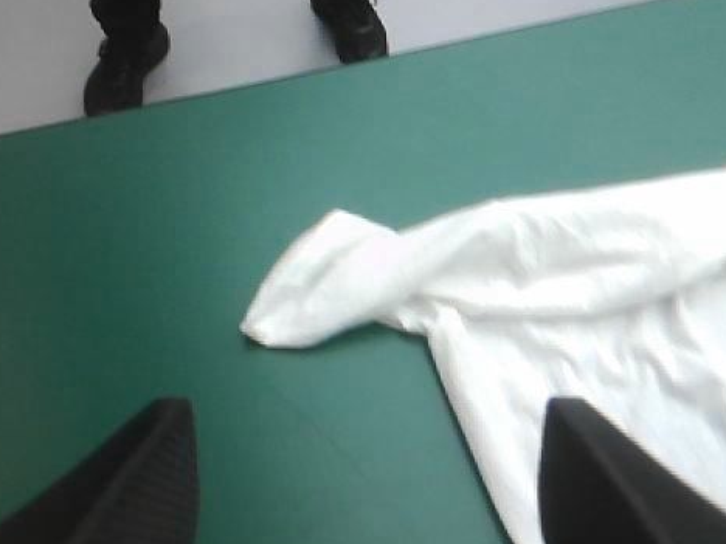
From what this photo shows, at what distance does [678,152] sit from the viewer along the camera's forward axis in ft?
1.748

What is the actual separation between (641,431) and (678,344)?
5.9 centimetres

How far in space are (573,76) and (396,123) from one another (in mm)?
140

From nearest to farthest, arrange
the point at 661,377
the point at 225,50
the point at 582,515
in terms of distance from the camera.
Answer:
the point at 582,515 < the point at 661,377 < the point at 225,50

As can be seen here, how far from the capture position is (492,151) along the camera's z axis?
535 millimetres

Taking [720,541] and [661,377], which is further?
[661,377]

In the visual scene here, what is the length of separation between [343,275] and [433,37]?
120.1 centimetres

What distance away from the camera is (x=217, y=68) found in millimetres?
1584

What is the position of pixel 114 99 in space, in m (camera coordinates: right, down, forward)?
(-0.491, -0.341, 1.513)

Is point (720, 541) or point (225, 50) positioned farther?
point (225, 50)

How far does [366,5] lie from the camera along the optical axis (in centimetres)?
158.5

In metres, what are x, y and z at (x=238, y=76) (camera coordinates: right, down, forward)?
(-0.257, -0.404, 1.573)

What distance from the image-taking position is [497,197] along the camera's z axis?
51.5cm

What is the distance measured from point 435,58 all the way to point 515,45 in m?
0.064

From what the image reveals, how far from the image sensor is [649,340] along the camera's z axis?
45.3 cm

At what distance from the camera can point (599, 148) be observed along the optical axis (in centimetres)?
53.5

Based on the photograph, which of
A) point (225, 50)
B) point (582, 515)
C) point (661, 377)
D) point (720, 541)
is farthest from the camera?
point (225, 50)

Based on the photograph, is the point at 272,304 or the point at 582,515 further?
the point at 272,304

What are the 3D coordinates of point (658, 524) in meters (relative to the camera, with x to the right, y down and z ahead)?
(0.031, 0.026, 0.082)

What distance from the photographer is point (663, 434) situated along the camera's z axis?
17.00 inches

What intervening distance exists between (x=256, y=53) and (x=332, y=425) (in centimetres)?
130.3

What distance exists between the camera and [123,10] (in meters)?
1.436

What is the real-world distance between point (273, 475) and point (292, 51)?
1.316 metres
